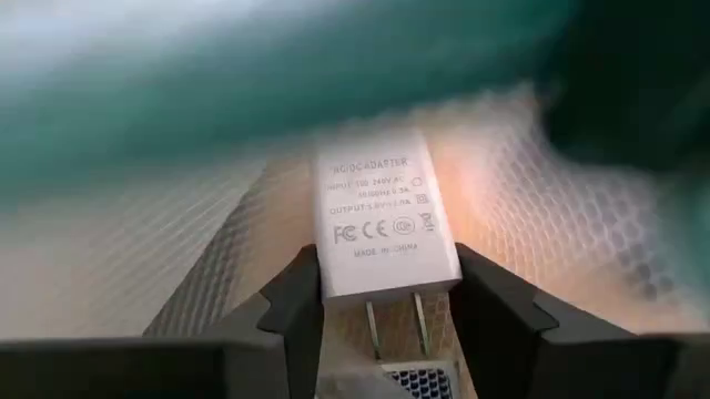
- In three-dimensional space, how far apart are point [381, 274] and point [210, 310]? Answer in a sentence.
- The 3D distance between point [381, 274] and point [210, 310] comes to 6.9 centimetres.
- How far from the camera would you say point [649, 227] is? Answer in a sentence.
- From where the picture was taken, point [649, 227] is about 10.9 centimetres away.
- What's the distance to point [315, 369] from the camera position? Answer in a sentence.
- From the viewpoint of this photo, point [315, 369] is 8.7 centimetres away.
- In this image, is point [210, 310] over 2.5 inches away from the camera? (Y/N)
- Y
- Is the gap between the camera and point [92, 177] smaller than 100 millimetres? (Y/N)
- N
